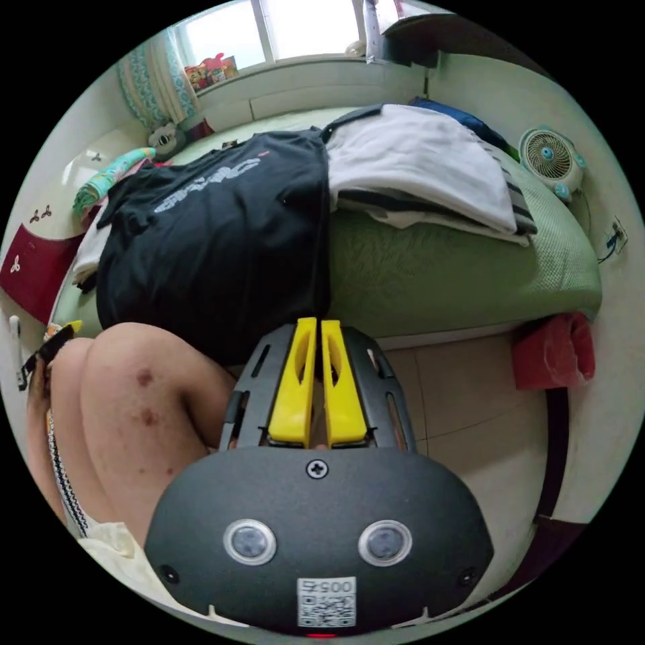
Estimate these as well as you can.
Prompt: I'd like the distance from the camera to the spot at pixel (479, 223). Answer in millimeters. Digits only.
Response: 151

Prompt: How much distance separates the camera from the spot at pixel (358, 312) in millimeters? Digits only.
Response: 201

Prompt: Work out how far the spot at pixel (402, 252) is from the camera's viewpoint. Answer in millimeters. Digits only.
Response: 175

Prompt: Compute the norm of the vector from the spot at pixel (332, 180) to the spot at pixel (479, 223). Answer in millimeters. Digits only.
Response: 170

